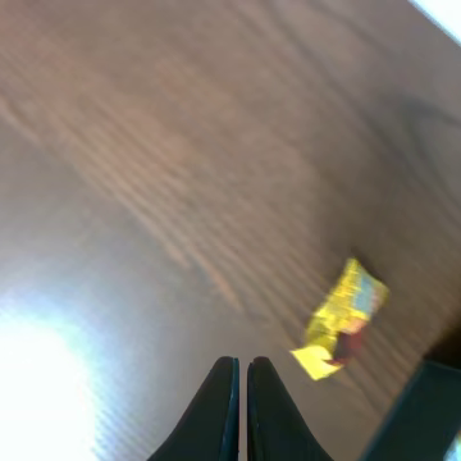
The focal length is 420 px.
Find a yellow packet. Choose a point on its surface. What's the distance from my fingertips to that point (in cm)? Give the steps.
Where the fingertips would meet: at (237, 378), depth: about 9.5 cm
Yellow packet: at (359, 295), depth: about 34.1 cm
Ahead = object depth - fingertip depth = 34.1 - 9.5 = 24.6 cm
Right of the fingertips: about 9.7 cm
Down from the fingertips: about 1.9 cm
Distance = sqrt(ahead^2 + right^2 + down^2) = sqrt(24.6^2 + 9.7^2 + 1.9^2) = 26.5 cm
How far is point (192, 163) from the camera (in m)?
0.366
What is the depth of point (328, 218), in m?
0.379
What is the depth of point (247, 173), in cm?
37.2
